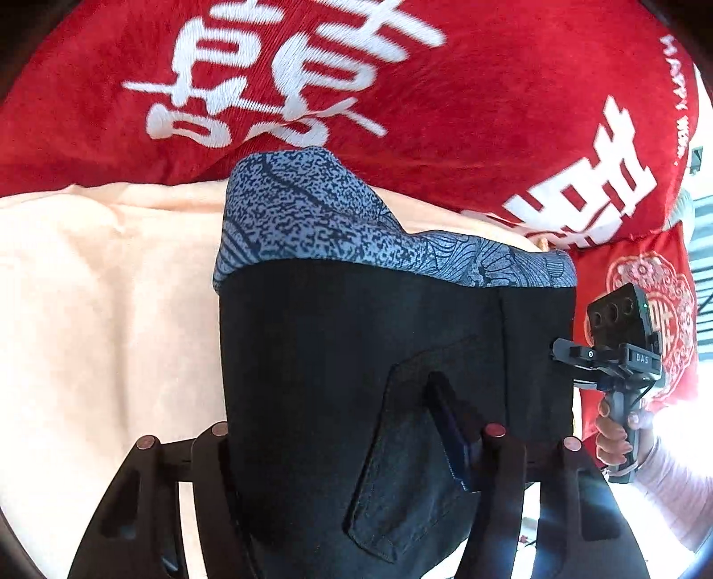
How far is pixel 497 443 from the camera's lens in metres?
0.068

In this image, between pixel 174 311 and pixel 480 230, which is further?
pixel 480 230

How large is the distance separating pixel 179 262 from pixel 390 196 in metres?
0.186

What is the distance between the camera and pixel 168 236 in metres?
0.155

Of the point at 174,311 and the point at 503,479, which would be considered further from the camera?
the point at 174,311

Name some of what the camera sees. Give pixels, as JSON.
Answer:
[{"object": "red cushion", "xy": [660, 285]}]

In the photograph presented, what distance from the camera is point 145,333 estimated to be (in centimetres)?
13.7

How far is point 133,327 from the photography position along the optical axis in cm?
13.3

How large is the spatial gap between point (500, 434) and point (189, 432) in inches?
6.82

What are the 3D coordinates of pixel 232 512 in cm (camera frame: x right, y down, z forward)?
(-3.1, 5.2, 4.8)

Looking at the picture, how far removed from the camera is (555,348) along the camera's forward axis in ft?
0.585

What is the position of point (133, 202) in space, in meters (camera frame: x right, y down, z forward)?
(-0.166, -0.074, 0.142)

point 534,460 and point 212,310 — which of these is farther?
point 212,310

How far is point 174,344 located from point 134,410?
55mm

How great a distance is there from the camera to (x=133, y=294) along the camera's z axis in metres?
0.137

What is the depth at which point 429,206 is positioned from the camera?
0.264 metres

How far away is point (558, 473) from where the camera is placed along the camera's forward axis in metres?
0.052
